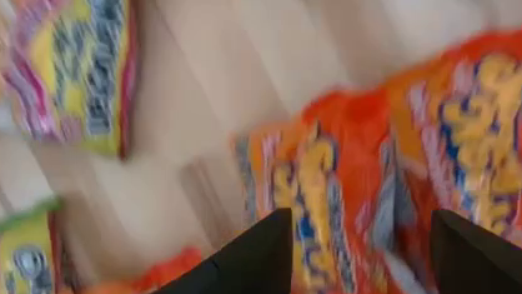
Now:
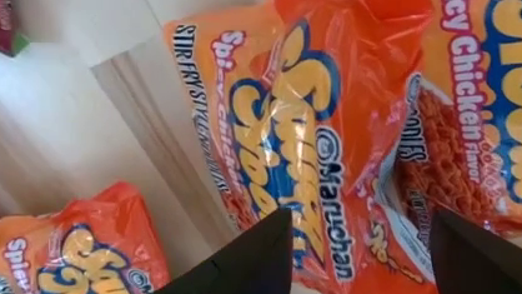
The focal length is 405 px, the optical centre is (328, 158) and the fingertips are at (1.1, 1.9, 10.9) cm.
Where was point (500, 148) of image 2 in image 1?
[464, 202]
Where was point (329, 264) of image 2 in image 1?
[339, 286]
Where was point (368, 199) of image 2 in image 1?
[364, 232]
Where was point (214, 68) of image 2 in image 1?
[261, 159]
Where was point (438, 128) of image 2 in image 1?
[421, 192]
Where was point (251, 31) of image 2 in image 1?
[286, 133]
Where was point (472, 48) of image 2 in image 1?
[434, 136]
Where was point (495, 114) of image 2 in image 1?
[456, 179]
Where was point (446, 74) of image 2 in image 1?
[419, 155]
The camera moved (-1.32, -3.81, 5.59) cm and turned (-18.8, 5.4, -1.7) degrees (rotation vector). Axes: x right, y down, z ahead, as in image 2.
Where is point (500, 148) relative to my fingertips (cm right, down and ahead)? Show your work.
Match in image 1: (464, 202)
Lens distortion: small
Without the rotation = (464, 202) rotated by (18.8, -5.4, 1.7) degrees = (425, 71)
Shift in y = 71 - 148 = -77 px
Pixels from centre = 71 - 158 = -87 px
Depth = (focal length · move down - pixels from centre · move ahead) / shift = (405 · (-3.81) - (-87) · 5.59) / (-77) = (-1543.05 - (-486.33)) / (-77) = -1056.72 / (-77) = 13.7 cm
Right of the camera = (x - centre x) · depth / focal length = (500 - 328) · 13.7 / 405 = 5.8 cm
Down from the camera = (y - centre y) · depth / focal length = (148 - 158) · 13.7 / 405 = -0.3 cm
Offset = (right, down, depth) - fingertips = (5.8, -0.3, 13.7) - (1.1, 1.9, 10.9) = (4.7, -2.2, 2.8) cm
Would closing now pinch that exact spot? no
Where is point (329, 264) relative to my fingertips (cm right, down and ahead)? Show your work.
Match in image 1: (339, 286)
Lens distortion: small
Without the rotation = (339, 286) rotated by (18.8, -5.4, 1.7) degrees = (299, 149)
Shift in y = 149 - 264 = -115 px
Pixels from centre = 149 - 158 = -9 px
Depth = (focal length · move down - pixels from centre · move ahead) / shift = (405 · (-3.81) - (-9) · 5.59) / (-115) = (-1543.05 - (-50.31)) / (-115) = -1492.74 / (-115) = 13.0 cm
Right of the camera = (x - centre x) · depth / focal length = (329 - 328) · 13.0 / 405 = 0.0 cm
Down from the camera = (y - centre y) · depth / focal length = (264 - 158) · 13.0 / 405 = 3.4 cm
Offset = (right, down, depth) - fingertips = (0.0, 3.4, 13.0) - (1.1, 1.9, 10.9) = (-1.1, 1.5, 2.1) cm
Would closing now pinch that exact spot? no
